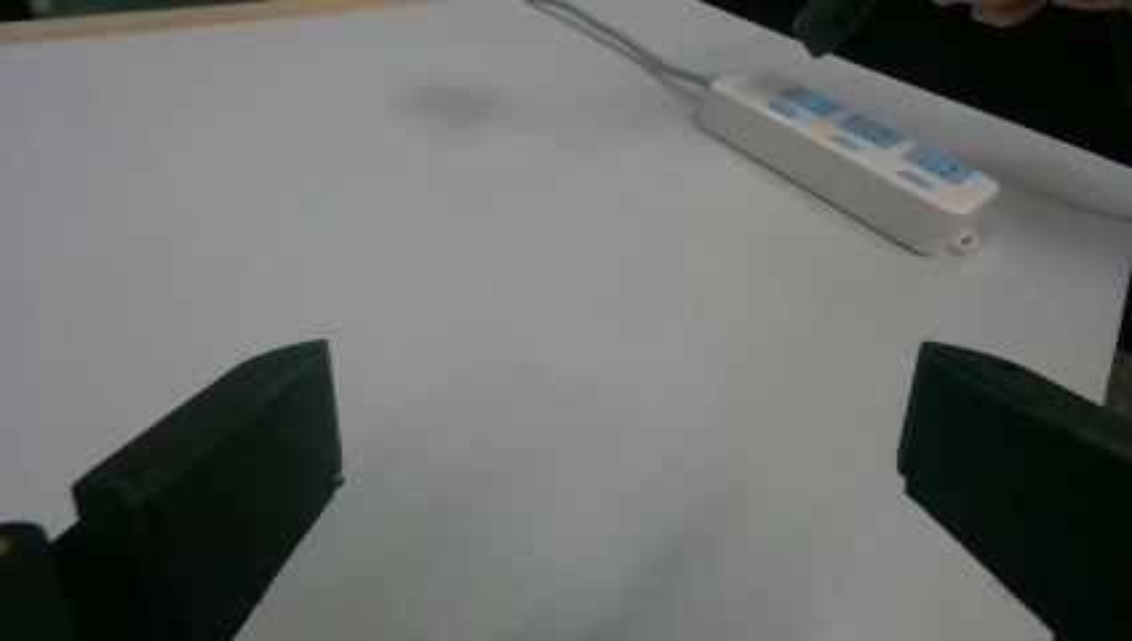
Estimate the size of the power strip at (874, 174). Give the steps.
True span: about 16.5 cm
Edge pixels: (709, 91), (974, 224)
Span in the image = sqrt((974 - 709)^2 + (224 - 91)^2) = 297 px
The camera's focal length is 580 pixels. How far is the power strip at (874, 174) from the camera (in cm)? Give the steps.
Distance = focal length * true span / span in the image = 580 * 16.5 / 297 = 32.2 cm
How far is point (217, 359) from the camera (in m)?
0.189
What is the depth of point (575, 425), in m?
0.192
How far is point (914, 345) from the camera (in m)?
0.250
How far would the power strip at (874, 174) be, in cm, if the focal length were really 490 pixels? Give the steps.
Distance = focal length * true span / span in the image = 490 * 16.5 / 297 = 27.2 cm
